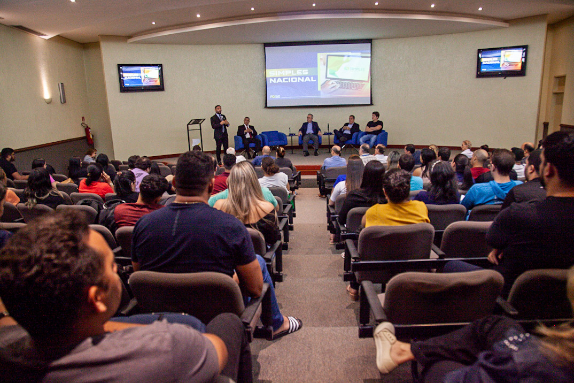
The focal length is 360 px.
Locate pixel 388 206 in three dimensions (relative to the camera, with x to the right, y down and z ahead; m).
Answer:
(0.70, 0.10, 2.48)

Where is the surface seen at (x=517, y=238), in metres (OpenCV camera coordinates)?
(1.07, 0.22, 1.69)

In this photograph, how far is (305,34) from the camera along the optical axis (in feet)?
33.0

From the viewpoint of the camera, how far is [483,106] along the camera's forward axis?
34.3ft

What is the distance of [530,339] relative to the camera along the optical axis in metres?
1.00

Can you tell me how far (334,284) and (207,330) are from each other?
1.98m

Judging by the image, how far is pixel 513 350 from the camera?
3.08 feet

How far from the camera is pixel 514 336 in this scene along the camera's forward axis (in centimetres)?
101

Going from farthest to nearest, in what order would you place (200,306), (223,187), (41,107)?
(41,107)
(223,187)
(200,306)

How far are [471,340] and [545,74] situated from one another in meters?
11.9

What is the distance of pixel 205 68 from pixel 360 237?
1027 centimetres

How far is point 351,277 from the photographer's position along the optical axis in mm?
2648

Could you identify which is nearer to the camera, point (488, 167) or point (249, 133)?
point (488, 167)

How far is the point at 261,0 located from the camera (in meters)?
7.54

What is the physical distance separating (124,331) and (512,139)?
38.1 ft

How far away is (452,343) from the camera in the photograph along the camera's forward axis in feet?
4.09

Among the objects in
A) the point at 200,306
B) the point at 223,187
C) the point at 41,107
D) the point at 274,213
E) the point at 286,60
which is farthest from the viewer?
the point at 286,60

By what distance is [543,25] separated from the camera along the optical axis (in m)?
9.23

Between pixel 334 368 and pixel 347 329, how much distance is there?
40cm

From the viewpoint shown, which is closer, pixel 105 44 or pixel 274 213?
pixel 274 213

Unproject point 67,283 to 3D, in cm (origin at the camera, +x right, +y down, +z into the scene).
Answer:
(-48, 20, 79)

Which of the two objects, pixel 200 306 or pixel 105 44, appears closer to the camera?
pixel 200 306

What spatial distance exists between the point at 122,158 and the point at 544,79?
12.5 metres
